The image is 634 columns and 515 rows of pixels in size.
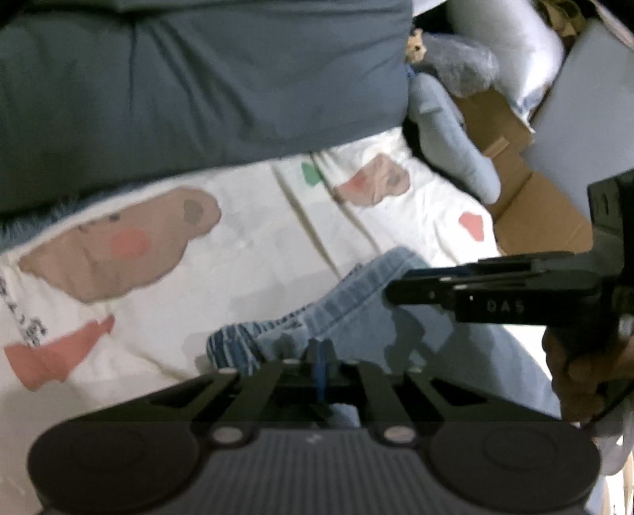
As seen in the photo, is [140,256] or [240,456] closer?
[240,456]

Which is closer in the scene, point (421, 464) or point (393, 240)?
point (421, 464)

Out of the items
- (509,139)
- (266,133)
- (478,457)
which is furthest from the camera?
(509,139)

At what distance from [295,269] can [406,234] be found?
0.175 meters

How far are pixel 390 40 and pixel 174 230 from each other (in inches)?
15.96

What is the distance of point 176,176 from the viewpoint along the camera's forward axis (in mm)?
278

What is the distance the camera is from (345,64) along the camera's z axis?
0.997ft

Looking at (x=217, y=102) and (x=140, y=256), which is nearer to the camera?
(x=140, y=256)

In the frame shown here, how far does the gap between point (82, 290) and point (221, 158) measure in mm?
211

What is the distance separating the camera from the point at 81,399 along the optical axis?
11.5 centimetres

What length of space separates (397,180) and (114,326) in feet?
1.291

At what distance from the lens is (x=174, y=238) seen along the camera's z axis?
0.732ft

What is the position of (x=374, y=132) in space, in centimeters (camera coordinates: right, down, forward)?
(9.5, -22.8, 40.7)

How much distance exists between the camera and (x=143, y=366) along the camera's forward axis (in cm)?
14.7

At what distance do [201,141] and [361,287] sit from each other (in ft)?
0.718

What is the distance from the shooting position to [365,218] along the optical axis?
34.3 cm

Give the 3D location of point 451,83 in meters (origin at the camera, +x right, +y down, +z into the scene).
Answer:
(0.303, -0.429, 0.479)

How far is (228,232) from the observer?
0.254m

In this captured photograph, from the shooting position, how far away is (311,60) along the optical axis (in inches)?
10.82

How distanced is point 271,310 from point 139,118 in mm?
204

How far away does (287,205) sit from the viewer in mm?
311

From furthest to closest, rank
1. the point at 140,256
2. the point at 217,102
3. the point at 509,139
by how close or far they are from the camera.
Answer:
the point at 509,139
the point at 217,102
the point at 140,256

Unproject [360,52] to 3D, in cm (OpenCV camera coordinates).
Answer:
(6.4, -30.9, 30.4)
